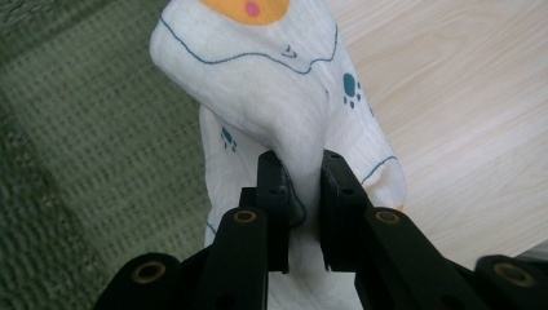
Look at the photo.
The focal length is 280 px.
I'd like the distance from the camera to the surface at (x=17, y=173).
Answer:
287mm
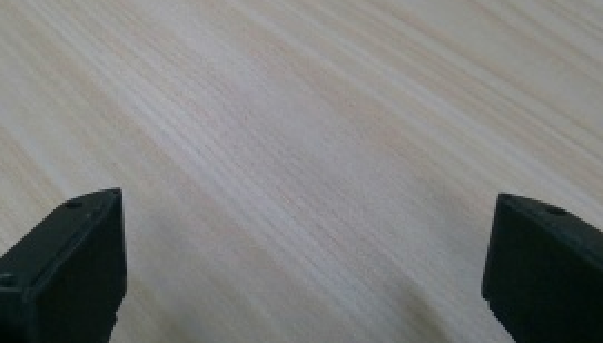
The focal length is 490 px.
I'd like the distance from the camera to the surface at (x=359, y=94).
Answer:
148mm
